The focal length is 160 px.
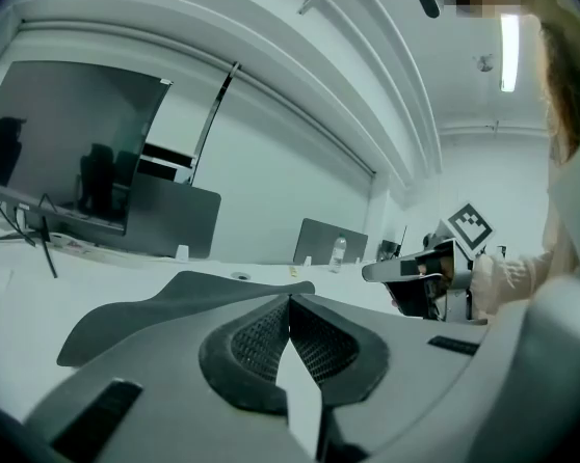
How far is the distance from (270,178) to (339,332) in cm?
93.7

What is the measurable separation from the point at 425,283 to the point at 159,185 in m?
0.65

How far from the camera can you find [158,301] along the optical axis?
0.25m

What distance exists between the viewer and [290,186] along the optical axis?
101.1 cm

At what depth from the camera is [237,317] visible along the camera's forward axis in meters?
0.07

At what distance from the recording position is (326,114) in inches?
37.47

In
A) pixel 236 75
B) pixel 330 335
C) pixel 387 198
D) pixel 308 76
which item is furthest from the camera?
pixel 387 198

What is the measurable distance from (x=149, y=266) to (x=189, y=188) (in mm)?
264

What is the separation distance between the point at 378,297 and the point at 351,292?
0.389 feet

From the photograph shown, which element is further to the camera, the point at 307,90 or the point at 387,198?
the point at 387,198

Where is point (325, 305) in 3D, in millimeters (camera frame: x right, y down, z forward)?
(22, 46, 92)

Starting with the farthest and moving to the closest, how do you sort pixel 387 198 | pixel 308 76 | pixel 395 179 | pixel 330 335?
pixel 395 179
pixel 387 198
pixel 308 76
pixel 330 335

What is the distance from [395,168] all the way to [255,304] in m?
2.32

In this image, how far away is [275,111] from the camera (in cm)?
83.8

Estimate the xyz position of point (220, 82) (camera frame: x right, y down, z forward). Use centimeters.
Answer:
(-38.6, -81.9, 60.5)

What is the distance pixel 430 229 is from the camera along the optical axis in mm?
1930

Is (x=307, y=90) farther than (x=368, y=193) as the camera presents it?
No

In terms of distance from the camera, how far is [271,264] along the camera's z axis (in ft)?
3.38

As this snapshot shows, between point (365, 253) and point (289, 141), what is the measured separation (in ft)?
4.69

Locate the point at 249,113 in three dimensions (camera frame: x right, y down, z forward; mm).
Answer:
(-233, -682, 749)

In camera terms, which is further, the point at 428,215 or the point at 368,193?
the point at 428,215

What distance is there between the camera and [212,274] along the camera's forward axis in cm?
45.5

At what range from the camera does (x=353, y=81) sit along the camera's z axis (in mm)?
792
